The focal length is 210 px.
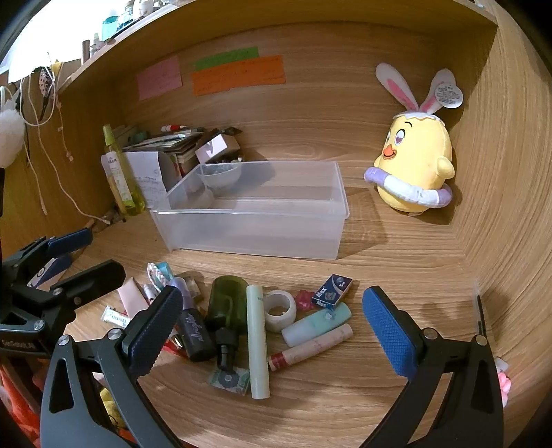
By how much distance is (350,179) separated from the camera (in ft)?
1.447

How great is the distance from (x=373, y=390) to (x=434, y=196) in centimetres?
25.8

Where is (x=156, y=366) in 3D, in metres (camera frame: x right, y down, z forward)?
(-0.122, 0.145, 0.165)

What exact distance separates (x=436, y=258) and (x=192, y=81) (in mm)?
582

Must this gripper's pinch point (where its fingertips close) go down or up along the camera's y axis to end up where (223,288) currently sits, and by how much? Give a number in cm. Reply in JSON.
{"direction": "down", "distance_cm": 2.2}

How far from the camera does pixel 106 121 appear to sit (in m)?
0.393

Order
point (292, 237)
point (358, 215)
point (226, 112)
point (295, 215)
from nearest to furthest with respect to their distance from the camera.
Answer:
point (295, 215), point (292, 237), point (358, 215), point (226, 112)

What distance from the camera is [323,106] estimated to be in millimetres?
366

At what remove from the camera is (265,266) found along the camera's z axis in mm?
272

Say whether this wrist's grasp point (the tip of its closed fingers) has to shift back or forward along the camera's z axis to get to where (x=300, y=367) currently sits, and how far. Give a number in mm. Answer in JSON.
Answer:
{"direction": "forward", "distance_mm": 36}

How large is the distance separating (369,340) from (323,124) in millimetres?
388

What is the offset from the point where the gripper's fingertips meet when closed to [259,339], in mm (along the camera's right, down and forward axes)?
(-11, 58, 34)

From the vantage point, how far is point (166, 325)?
0.083 meters

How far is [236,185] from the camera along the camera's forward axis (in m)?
0.397

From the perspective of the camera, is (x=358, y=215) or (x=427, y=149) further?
(x=358, y=215)

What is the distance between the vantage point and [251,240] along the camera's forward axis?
0.269m

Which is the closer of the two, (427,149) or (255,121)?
(427,149)

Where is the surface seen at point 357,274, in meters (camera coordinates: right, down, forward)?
(0.106, 0.056, 0.244)

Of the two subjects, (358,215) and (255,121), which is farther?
(255,121)

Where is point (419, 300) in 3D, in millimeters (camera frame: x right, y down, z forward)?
(173, 84, 196)

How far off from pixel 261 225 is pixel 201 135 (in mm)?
309

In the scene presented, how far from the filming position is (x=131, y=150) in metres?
0.380

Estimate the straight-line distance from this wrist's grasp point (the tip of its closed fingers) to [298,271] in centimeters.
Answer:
13.6

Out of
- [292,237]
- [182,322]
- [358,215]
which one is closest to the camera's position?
[182,322]

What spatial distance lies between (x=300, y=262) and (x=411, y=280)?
0.149 metres

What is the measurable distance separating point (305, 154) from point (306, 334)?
14.57 inches

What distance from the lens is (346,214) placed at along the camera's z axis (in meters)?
0.218
